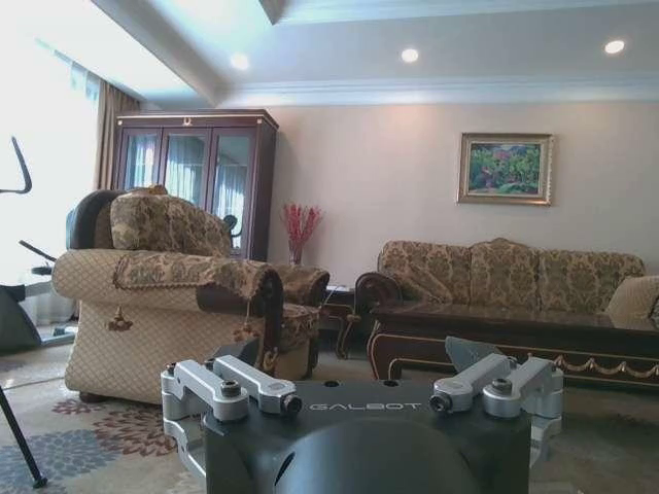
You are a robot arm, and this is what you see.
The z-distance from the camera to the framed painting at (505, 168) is 11.7 ft.
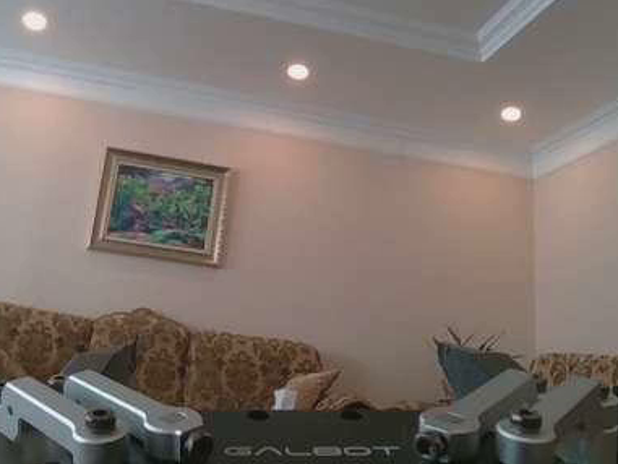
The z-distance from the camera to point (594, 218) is 13.0 ft.
